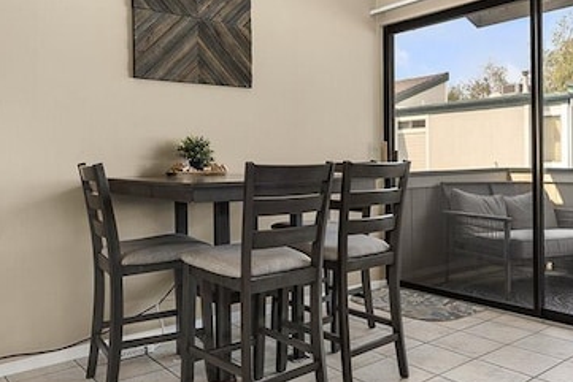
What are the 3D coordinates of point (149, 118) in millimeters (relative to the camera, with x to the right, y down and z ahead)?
(-768, -417, 3109)

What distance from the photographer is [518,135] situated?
11.4 feet

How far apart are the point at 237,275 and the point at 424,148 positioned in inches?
95.3

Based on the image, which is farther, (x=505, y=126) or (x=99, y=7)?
(x=505, y=126)

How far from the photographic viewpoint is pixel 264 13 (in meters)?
3.54

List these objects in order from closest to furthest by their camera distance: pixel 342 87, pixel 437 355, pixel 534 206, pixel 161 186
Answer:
1. pixel 161 186
2. pixel 437 355
3. pixel 534 206
4. pixel 342 87

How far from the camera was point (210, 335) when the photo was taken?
8.39ft

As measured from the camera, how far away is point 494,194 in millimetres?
3663

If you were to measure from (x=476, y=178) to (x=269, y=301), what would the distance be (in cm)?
166

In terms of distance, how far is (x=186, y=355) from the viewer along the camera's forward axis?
7.69 ft

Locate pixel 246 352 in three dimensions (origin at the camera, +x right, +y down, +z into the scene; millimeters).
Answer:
(-139, 579, 2013)

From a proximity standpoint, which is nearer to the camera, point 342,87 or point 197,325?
point 197,325

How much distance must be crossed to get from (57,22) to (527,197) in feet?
9.58

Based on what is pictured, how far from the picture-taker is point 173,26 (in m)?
3.14

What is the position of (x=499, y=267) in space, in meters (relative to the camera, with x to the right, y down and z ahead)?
(1.43, 0.51, 3.64)

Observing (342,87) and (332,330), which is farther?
(342,87)

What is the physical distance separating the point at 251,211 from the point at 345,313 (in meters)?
0.67

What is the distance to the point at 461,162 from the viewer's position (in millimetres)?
3853

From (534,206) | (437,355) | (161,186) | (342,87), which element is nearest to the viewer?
(161,186)

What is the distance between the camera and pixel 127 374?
2740mm

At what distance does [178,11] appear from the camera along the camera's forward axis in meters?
3.15

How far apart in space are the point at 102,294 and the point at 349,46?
251 centimetres

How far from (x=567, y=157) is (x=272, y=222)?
6.18 ft
